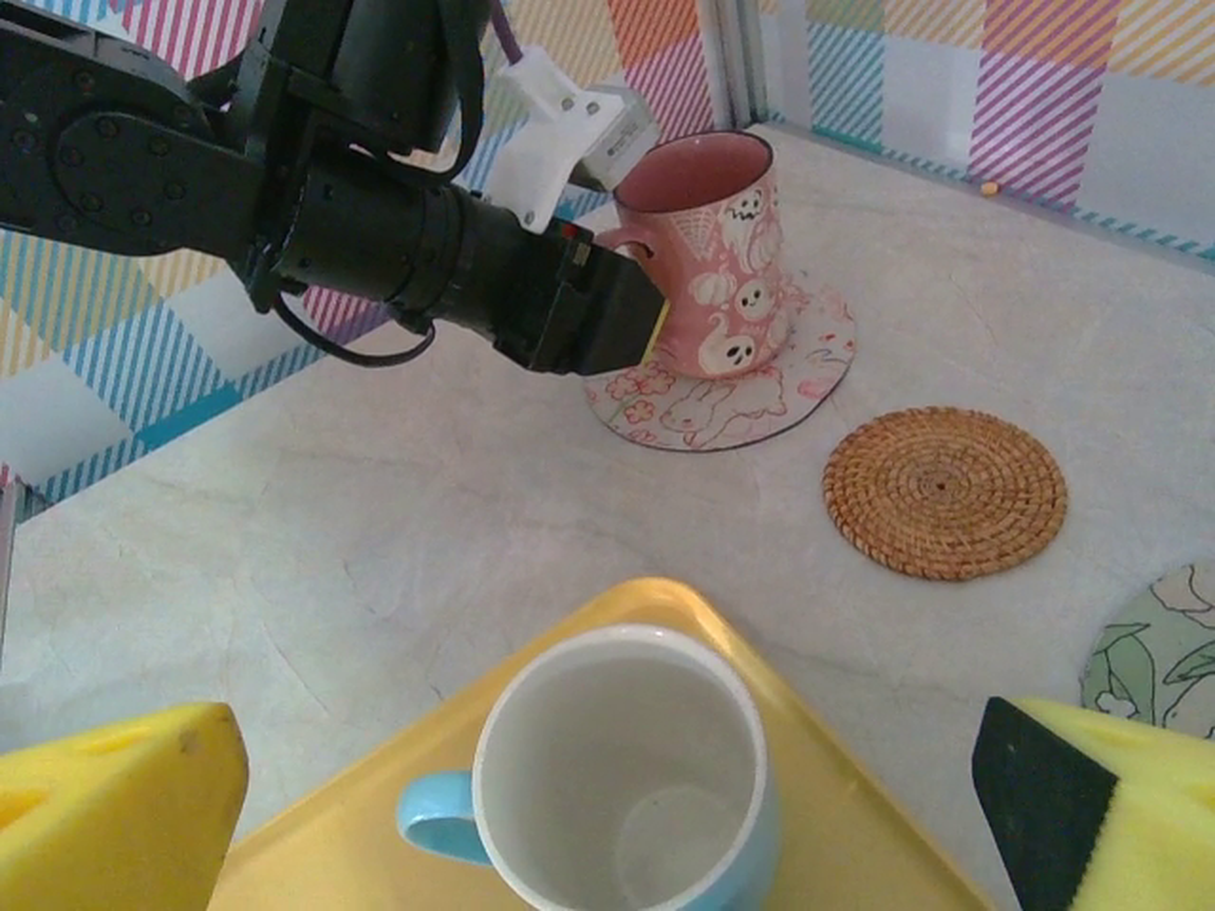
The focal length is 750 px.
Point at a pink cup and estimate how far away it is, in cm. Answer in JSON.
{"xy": [697, 266], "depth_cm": 39.1}
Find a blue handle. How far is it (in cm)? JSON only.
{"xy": [437, 820], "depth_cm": 23.2}
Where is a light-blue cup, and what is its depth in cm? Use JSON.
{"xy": [617, 788], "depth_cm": 27.9}
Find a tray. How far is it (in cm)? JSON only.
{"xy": [855, 855], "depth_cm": 26.2}
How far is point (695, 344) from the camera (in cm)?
43.0
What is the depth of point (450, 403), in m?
0.52
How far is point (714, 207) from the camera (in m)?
0.37
